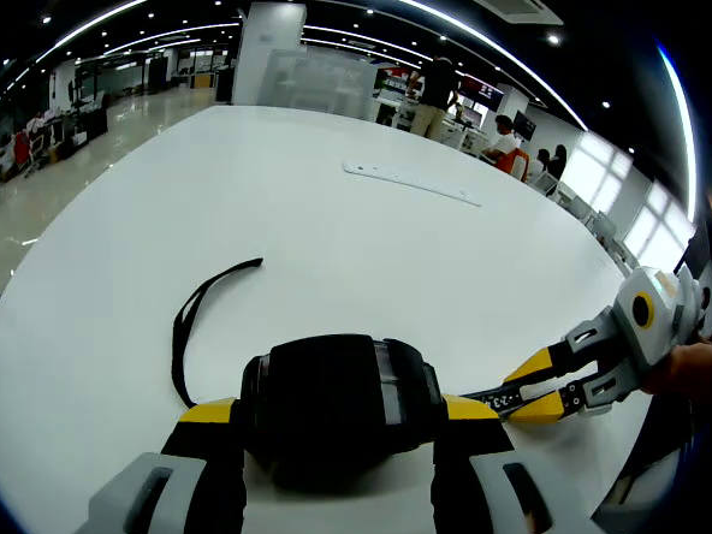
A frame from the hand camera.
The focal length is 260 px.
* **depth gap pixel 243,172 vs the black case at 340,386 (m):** 0.246
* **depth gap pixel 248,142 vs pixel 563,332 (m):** 0.175
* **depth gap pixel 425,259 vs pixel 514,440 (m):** 0.126
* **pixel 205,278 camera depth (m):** 0.181
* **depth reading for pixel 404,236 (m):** 0.281
